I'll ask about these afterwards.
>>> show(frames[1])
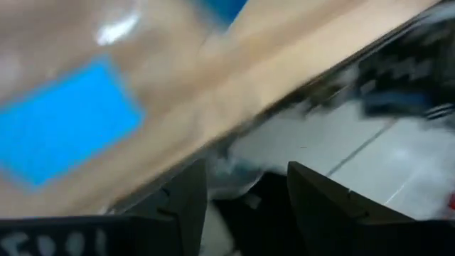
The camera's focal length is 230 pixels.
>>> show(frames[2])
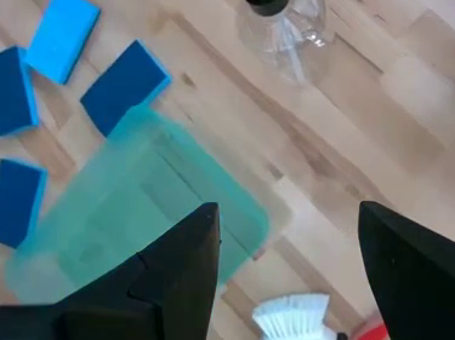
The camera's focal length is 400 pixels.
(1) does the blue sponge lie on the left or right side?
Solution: left
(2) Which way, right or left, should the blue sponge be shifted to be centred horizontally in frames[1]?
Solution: right
